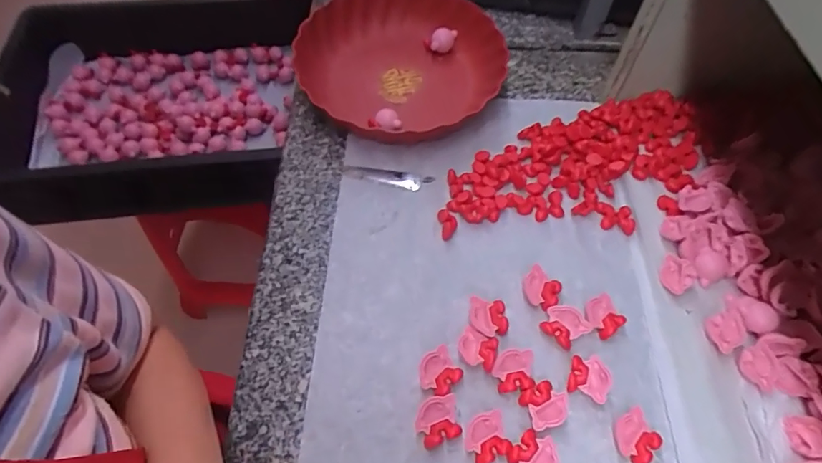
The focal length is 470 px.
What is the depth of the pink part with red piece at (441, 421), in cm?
37.3
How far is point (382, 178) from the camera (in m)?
0.509
